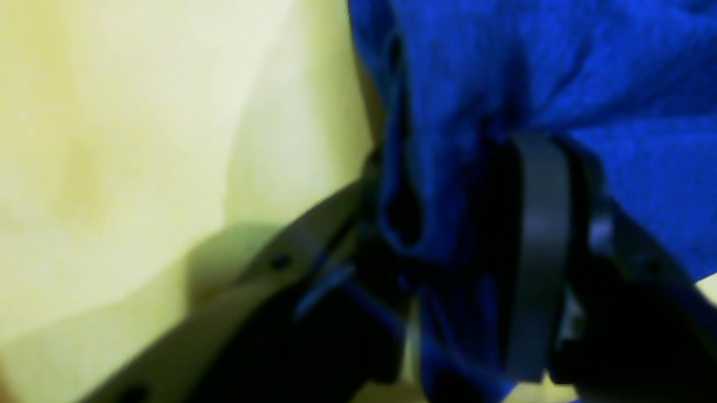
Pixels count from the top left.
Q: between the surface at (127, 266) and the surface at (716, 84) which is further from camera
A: The surface at (716, 84)
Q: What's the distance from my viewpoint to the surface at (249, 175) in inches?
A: Around 4.6 inches
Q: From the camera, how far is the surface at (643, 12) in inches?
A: Around 4.8 inches
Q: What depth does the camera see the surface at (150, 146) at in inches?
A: Around 4.4 inches
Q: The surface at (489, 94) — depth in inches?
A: Around 4.1 inches
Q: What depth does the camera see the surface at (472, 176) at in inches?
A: Around 3.9 inches
